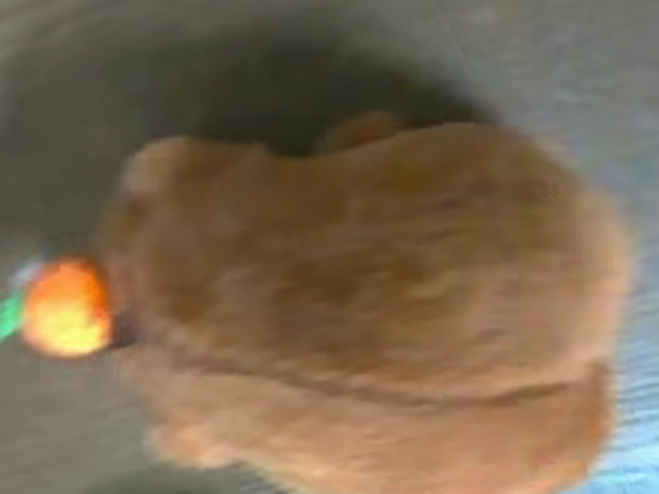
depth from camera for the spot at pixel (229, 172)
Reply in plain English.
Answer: Close to 7.7 inches.
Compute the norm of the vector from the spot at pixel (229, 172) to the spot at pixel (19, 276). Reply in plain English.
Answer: roughly 3.3 inches
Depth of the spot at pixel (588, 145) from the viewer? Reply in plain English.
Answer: 10.2 inches.
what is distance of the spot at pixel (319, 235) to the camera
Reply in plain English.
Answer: About 7.1 inches from the camera.
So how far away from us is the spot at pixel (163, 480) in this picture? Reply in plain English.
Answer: It's about 10.1 inches away.
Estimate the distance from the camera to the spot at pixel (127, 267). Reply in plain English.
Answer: Close to 7.9 inches.
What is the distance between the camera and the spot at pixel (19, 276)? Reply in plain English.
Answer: 9.8 inches, roughly.
